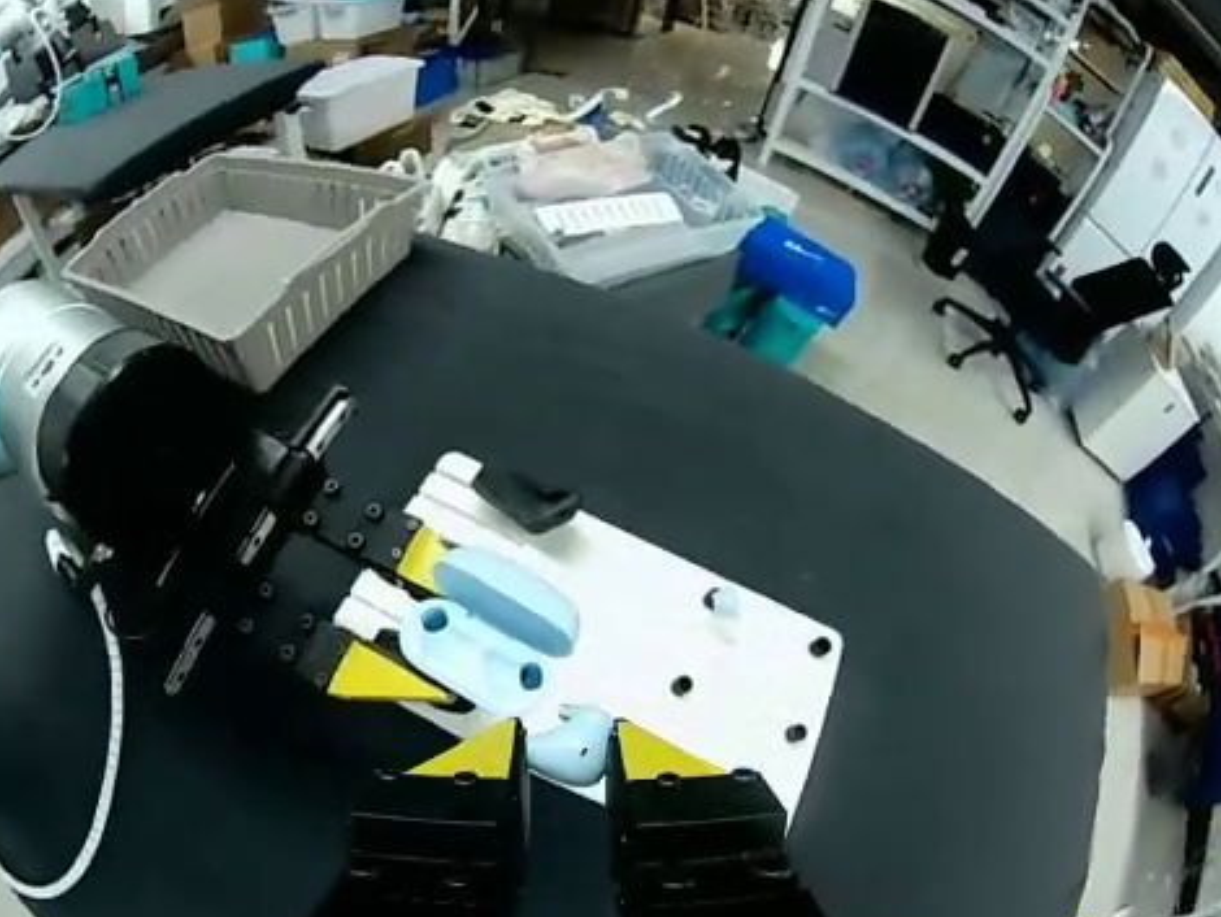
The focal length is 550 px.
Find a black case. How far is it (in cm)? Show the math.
Position in the image: (528, 502)
Endpoints: (473, 482), (570, 519)
Span in pixels = √((570 - 473)² + (519 - 482)²) = 104 px
True span ≈ 6.3 cm
Distance = focal length · true span / span in pixels = 550 · 6.3 / 104 = 33.3 cm
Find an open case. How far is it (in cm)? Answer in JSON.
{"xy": [502, 601], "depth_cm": 15.3}
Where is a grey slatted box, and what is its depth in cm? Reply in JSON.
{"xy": [242, 255], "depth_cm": 46.9}
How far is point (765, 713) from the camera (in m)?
0.304
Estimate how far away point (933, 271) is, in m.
2.155
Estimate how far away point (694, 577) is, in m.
0.343
